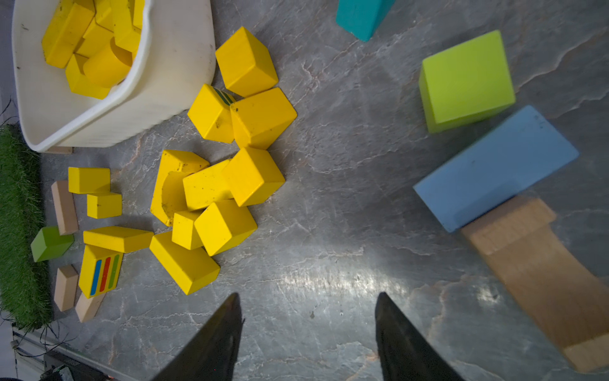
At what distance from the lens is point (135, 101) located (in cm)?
16.4

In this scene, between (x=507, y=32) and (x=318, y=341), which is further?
(x=318, y=341)

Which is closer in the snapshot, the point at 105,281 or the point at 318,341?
the point at 318,341

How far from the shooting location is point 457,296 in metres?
0.124

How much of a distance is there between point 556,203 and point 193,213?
24.5 centimetres

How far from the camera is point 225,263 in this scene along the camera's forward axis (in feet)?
0.659

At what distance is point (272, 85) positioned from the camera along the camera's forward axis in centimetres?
17.1

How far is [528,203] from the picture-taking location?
88mm

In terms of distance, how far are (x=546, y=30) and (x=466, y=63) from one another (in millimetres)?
52

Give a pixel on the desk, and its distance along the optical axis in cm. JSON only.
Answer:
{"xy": [329, 277], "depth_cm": 15.7}

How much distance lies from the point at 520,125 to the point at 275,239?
16.2cm

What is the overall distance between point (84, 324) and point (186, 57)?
0.422 meters

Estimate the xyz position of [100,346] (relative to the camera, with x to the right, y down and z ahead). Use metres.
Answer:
(-0.301, 0.219, 0.312)

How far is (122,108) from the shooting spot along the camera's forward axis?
0.167 meters

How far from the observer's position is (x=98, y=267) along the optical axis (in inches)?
10.04

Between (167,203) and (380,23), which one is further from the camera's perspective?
(167,203)

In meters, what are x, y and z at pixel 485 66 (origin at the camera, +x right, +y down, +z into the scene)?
(0.078, -0.048, 0.092)

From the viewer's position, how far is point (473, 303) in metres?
0.120
